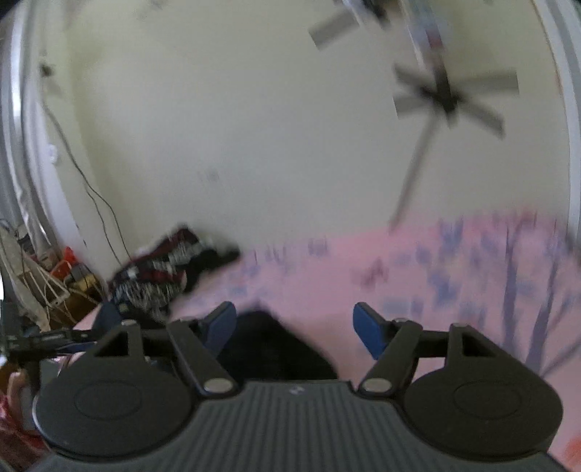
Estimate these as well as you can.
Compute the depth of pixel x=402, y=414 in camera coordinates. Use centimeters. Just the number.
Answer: 4.5
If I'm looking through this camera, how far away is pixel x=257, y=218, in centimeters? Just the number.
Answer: 58.6
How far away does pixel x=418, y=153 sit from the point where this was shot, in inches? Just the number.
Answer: 15.9
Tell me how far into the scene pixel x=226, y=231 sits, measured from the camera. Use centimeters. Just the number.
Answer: 63.9
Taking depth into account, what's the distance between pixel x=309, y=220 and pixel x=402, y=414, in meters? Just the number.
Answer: 0.504
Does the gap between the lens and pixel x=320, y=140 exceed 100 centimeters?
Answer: no
